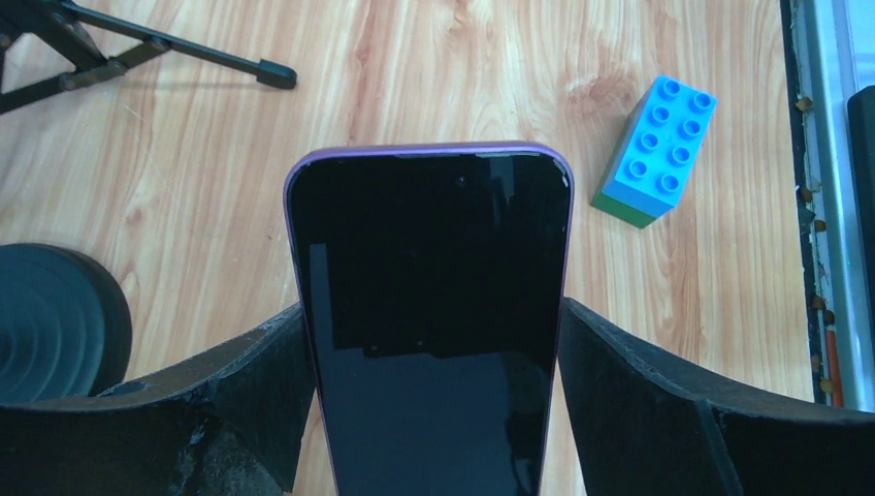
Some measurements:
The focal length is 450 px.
How far away along the pointing direction is the phone stand @ x=71, y=38 from the gripper fingertips? Answer: about 0.146 m
is the phone stand @ x=71, y=38 left of the jaws Answer: yes
